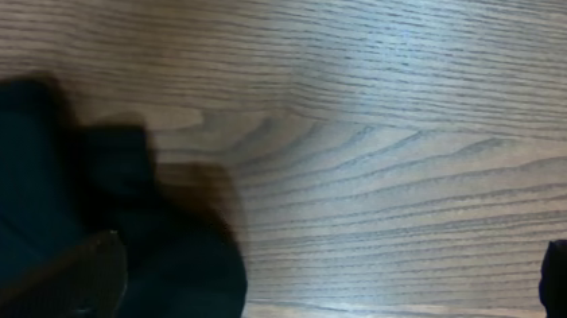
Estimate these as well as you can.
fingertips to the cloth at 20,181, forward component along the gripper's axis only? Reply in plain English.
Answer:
About 111mm.
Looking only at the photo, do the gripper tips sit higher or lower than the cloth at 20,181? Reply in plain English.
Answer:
The gripper tips are lower in the photo.
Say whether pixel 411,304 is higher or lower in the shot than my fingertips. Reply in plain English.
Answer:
Pixel 411,304 is lower in the shot.
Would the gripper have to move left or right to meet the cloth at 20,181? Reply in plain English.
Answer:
Left, no doubt.
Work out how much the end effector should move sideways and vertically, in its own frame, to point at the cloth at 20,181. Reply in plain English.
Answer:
It's 161mm to the left and 63mm down in the gripper's frame.
